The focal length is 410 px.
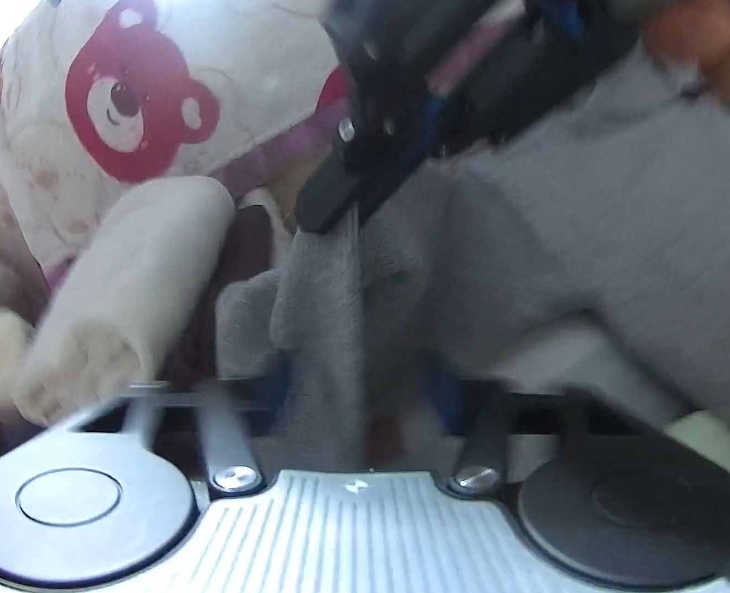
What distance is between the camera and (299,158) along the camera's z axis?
48.8 centimetres

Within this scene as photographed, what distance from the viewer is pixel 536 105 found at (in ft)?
0.39

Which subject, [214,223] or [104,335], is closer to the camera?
[104,335]

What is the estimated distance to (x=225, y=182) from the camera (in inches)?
19.15

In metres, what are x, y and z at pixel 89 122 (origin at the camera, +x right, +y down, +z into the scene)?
(-0.372, -0.228, 0.421)

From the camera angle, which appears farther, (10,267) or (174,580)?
(10,267)

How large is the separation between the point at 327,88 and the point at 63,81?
0.38 meters

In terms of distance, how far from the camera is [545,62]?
0.10 metres

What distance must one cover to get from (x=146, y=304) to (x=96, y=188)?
0.39 metres

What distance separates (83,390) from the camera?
19.8 cm

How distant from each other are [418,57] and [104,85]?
0.53 m

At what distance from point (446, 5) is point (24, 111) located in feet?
2.14

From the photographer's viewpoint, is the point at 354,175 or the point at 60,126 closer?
the point at 354,175

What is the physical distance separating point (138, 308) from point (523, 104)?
210 mm

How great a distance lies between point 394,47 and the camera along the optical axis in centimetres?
7.9

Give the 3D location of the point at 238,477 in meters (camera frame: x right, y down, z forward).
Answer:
(-0.021, 0.031, 0.062)

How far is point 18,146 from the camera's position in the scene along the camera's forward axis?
41.5 cm

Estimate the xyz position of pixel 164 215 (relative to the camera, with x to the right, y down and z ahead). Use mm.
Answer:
(-160, -62, 293)

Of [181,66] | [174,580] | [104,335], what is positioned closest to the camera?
[174,580]

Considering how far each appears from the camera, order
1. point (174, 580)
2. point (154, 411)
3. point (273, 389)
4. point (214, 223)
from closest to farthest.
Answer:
point (174, 580) → point (154, 411) → point (273, 389) → point (214, 223)

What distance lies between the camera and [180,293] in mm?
234

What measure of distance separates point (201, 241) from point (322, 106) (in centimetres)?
26.1

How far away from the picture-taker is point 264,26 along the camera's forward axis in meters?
0.40
